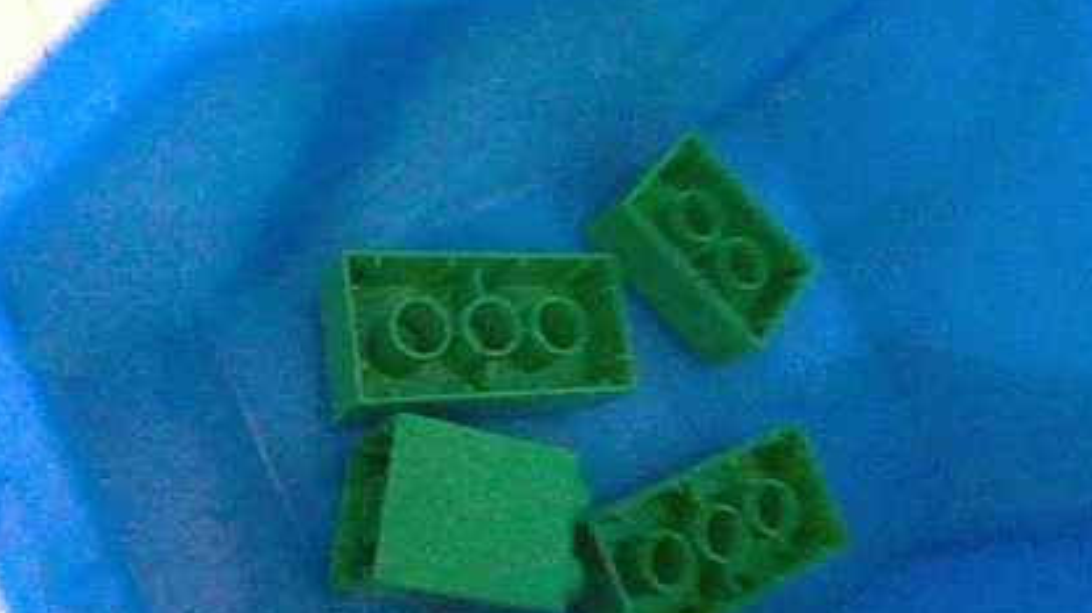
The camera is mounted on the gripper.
Input: Direction check: does moving the small green block located at (719, 272) to the green cube located at (456, 511) mean going left or right in the image?
A) left B) right
Output: A)
Input: Considering only width, is the green cube located at (456, 511) too wide to pass between fingers opened to 50 millimetres?
A) Yes B) No
Output: B)
Input: Assess: is the small green block located at (719, 272) too wide for a finger spread of 30 millimetres?
A) No B) Yes
Output: B)
Input: Up or down in the image: which way must the small green block located at (719, 272) move to reach the green cube located at (456, 511)?
A) up B) down
Output: B)
